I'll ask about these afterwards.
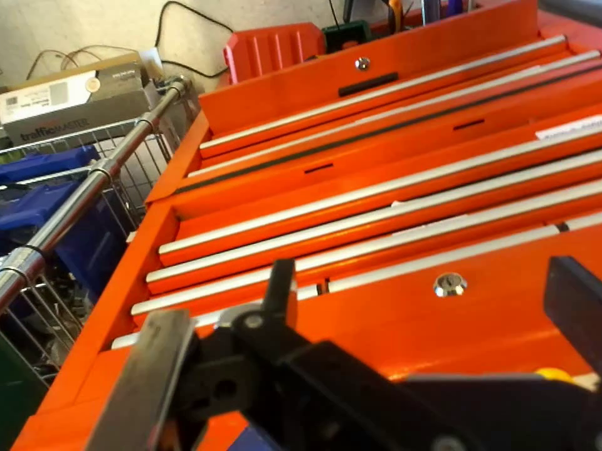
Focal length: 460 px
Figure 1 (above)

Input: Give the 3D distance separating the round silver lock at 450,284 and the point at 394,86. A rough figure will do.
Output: 43 centimetres
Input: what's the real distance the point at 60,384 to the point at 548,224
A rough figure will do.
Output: 40 centimetres
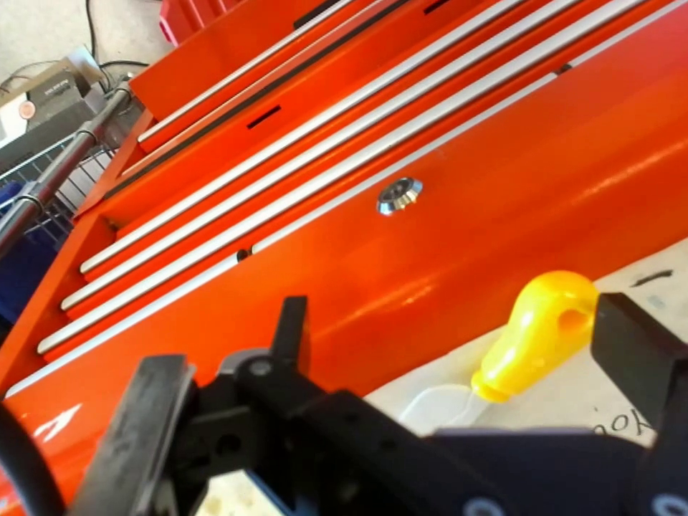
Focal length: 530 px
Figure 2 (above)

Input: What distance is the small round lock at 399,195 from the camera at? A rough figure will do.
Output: 23 centimetres
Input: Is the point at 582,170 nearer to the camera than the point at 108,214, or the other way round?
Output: the point at 582,170
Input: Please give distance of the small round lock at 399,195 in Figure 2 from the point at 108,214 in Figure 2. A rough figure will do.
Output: 38 centimetres
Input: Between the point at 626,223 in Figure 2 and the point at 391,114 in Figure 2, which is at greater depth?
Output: the point at 391,114 in Figure 2
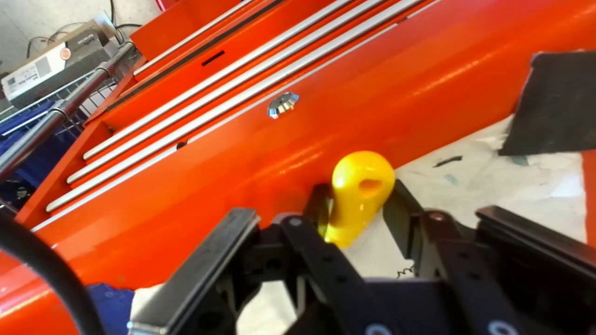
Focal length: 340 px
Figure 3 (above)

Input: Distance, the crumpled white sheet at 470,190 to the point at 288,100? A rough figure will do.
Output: 11 centimetres
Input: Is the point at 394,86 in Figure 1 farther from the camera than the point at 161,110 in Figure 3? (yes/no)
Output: yes
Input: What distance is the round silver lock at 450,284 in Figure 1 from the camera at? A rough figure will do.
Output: 30 centimetres
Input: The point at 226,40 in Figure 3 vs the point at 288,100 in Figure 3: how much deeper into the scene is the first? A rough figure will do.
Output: 24 centimetres
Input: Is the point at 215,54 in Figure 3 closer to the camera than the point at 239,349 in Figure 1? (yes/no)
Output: no
